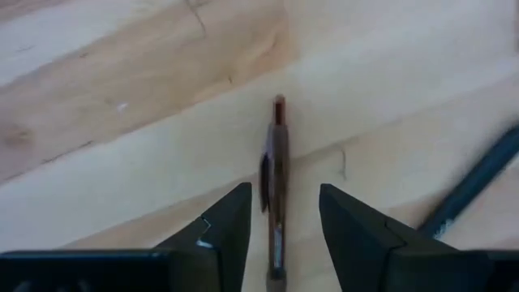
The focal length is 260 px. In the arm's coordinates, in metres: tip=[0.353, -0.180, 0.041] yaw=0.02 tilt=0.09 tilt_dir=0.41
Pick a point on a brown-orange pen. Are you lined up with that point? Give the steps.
Brown-orange pen: at (276, 162)
Spot straight below the gripper: (276, 167)
Error right in the picture ≈ 0.000 m
Error up in the picture ≈ 0.002 m
Picture right, in the arm's axes = (cos(yaw), sin(yaw)) = (cos(0.02), sin(0.02)) = (1.000, 0.020)
Picture up, in the arm's axes = (-sin(yaw), cos(yaw)) = (-0.020, 1.000)
Move = error right × picture right + error up × picture up = 0.000 × (1.000, 0.020) + 0.002 × (-0.020, 1.000) = (0.000, 0.002) m
Target = tip + move = (0.353, -0.180) + (0.000, 0.002) = (0.353, -0.178) m
Distance to move = √(0.000² + 0.002²) = 0.002 m
Lined up (within 0.02 m)? 0.002 < 0.02, so yes
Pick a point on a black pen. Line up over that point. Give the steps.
Black pen: at (478, 175)
Spot straight below the gripper: (276, 167)
Error right in the picture ≈ 0.111 m
Error up in the picture ≈ -0.006 m
Picture right, in the arm's axes = (cos(yaw), sin(yaw)) = (cos(0.02), sin(0.02)) = (1.000, 0.020)
Picture up, in the arm's axes = (-sin(yaw), cos(yaw)) = (-0.020, 1.000)
Move = error right × picture right + error up × picture up = 0.111 × (1.000, 0.020) + (-0.006) × (-0.020, 1.000) = (0.111, -0.004) m
Target = tip + move = (0.353, -0.180) + (0.111, -0.004) = (0.464, -0.184) m
Distance to move = √(0.111² + (-0.004)²) = 0.111 m
Lined up before moving (within 0.02 m)? 0.111 ≥ 0.02, so no
